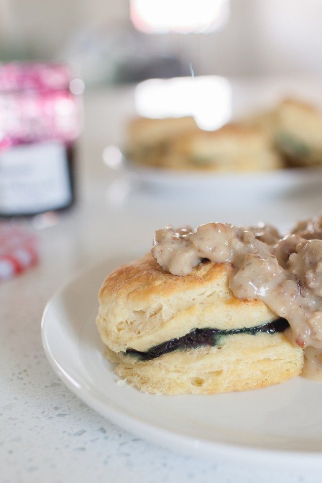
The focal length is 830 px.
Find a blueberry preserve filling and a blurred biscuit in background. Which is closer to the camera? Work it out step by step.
Blueberry preserve filling: pixel (206, 339), depth ~ 28.5 cm
Blurred biscuit in background: pixel (223, 150), depth ~ 53.8 cm
Comparison: 28.5 < 53.8
Closer: blueberry preserve filling
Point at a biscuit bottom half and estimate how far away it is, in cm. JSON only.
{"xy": [214, 366], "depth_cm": 28.3}
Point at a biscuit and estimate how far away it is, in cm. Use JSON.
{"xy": [186, 315], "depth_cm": 28.3}
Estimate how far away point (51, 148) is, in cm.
46.4
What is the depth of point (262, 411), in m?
0.271
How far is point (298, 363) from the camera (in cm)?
29.1
